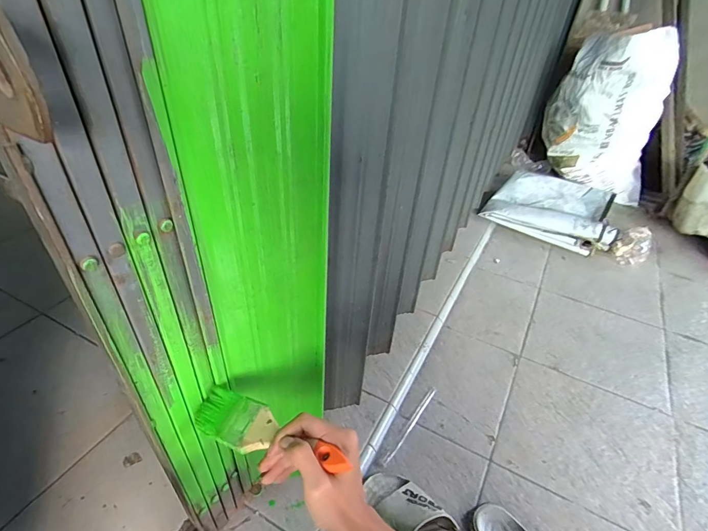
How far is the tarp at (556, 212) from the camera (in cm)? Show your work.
Endpoints: (497, 190), (618, 234)
Physical size ≈ 43.3 cm
Size in pixels = √((618 - 497)² + (234 - 190)²) = 129 px
Focal length ≈ 400 px
Distance from the camera = focal length × physical size / size in pixels = 400 × 43.3 / 129 = 134.3 cm
